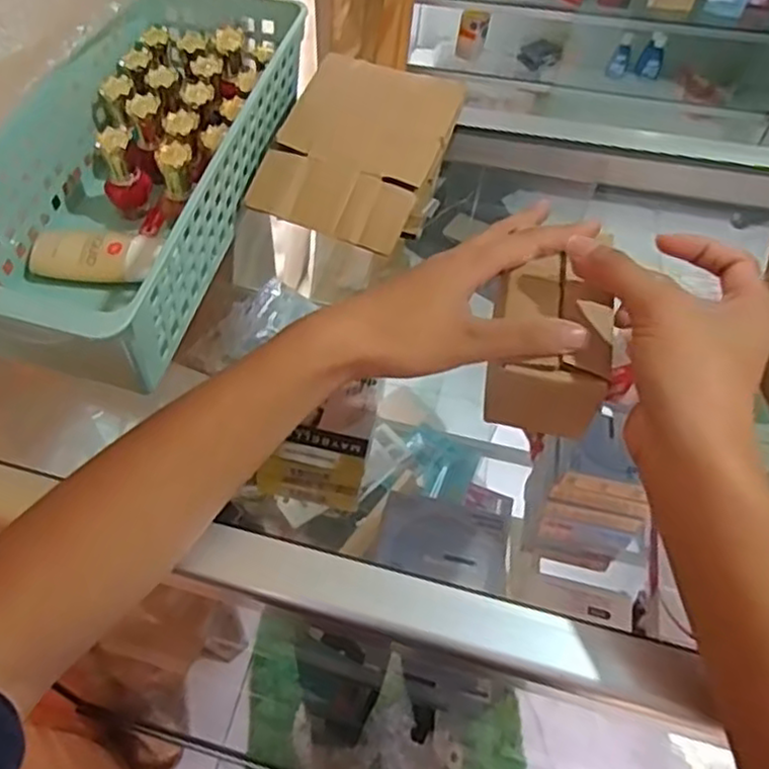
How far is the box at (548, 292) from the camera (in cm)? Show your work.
Opposite edges: (561, 252), (561, 438)
Real size ≈ 9.6 cm
Size in the image = 438 - 252 = 186 px
Focal length ≈ 700 px
Distance = focal length * real size / size in the image = 700 * 9.6 / 186 = 36.1 cm
